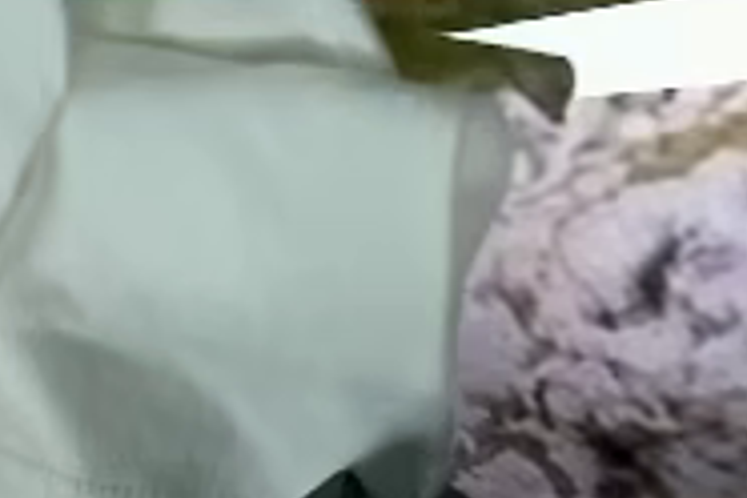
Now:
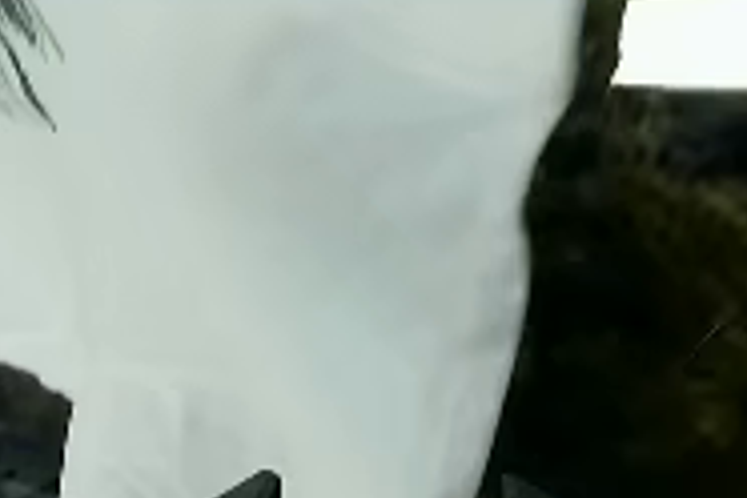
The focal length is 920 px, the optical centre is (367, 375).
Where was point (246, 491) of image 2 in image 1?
on the gripper
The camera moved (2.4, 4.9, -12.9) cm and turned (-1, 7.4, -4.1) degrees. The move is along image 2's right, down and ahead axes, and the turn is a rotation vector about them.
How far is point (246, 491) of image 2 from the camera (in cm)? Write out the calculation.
Match in image 1: it moves with the camera, so can't triangulate
Estimated depth ~ 15.1 cm
